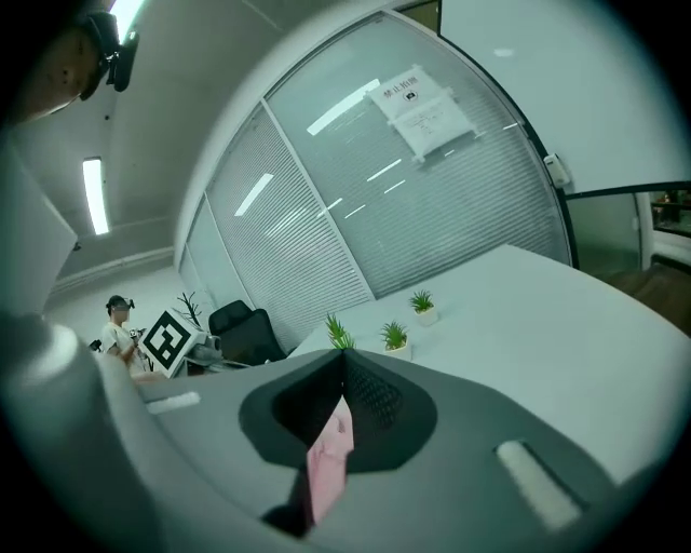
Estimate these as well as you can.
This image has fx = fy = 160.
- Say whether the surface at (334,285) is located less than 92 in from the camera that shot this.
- Yes.
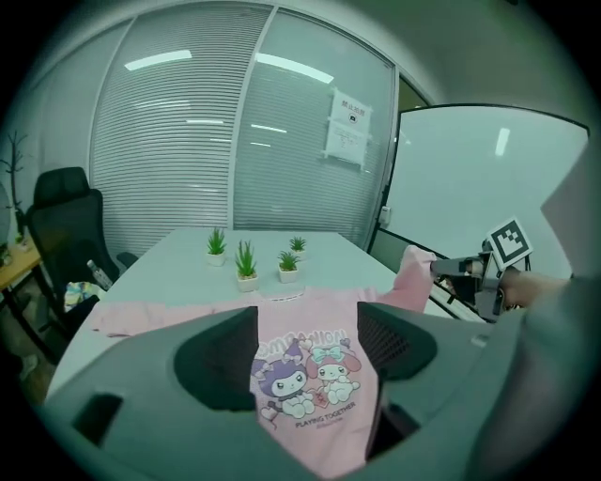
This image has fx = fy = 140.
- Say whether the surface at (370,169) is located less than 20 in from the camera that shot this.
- No.
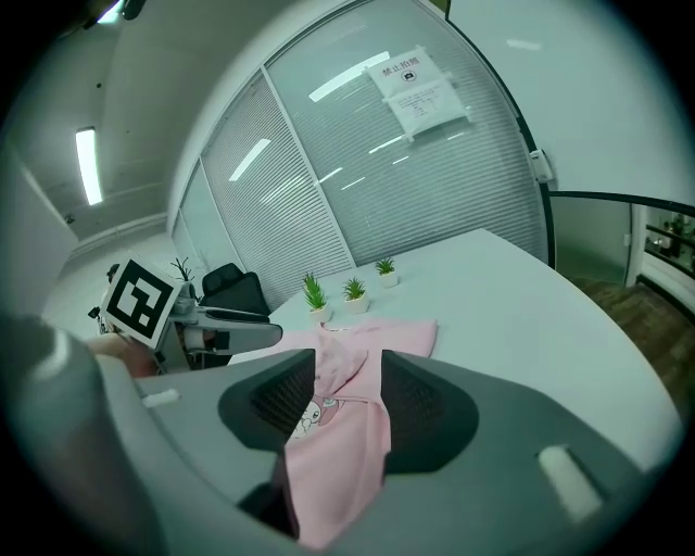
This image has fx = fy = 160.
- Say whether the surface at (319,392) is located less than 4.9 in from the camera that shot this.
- No.
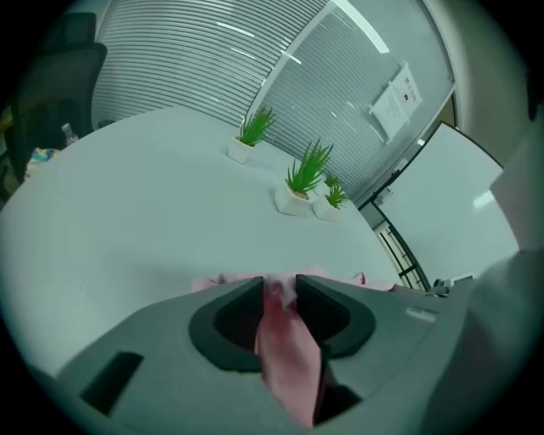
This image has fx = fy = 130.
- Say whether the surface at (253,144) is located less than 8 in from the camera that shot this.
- No.
